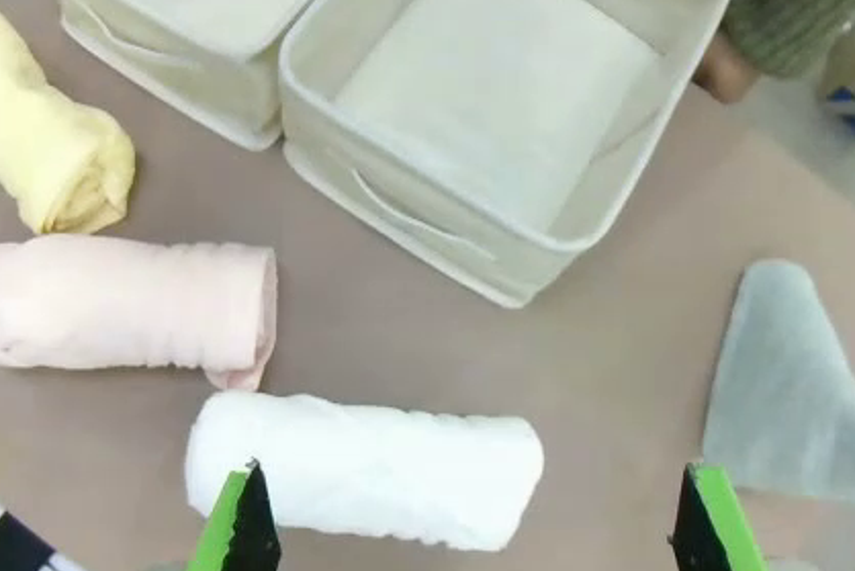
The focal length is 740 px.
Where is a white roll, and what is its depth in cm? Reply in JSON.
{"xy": [350, 469], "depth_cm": 43.4}
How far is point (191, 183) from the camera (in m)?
0.522
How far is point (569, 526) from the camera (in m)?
0.524
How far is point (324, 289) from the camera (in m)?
0.525
